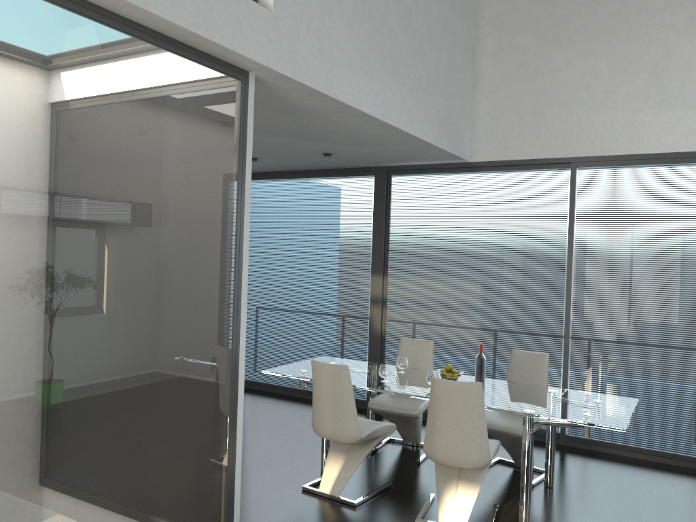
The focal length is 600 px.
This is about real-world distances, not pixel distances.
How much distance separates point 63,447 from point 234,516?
49.6 inches

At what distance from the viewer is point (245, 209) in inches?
132

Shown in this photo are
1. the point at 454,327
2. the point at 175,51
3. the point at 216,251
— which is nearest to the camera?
the point at 175,51

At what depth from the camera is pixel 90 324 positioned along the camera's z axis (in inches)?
99.1

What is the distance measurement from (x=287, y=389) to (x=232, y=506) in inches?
154

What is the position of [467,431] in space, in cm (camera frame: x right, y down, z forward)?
(74, 106, 374)

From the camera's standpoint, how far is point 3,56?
2164 millimetres

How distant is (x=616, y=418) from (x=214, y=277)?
2644 mm

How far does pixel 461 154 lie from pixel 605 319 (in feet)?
6.69

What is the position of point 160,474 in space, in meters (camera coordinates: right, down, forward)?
(-0.90, 1.02, 2.88)

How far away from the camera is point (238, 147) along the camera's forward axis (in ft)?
10.8

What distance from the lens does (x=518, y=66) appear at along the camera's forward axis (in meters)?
5.90

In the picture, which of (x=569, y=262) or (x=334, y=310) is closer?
(x=569, y=262)

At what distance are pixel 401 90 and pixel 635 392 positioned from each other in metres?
3.36

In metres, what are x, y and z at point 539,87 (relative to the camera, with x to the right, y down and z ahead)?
(1.84, -1.67, 5.80)

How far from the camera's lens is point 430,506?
4154mm

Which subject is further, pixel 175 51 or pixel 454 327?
pixel 454 327

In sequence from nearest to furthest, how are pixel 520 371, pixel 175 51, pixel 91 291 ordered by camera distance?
1. pixel 91 291
2. pixel 175 51
3. pixel 520 371

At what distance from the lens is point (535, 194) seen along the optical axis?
5831 mm

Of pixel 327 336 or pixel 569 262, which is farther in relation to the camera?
pixel 327 336

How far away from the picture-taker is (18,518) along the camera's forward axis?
7.47 feet

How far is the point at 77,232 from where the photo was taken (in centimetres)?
245

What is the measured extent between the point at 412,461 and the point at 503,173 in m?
2.88
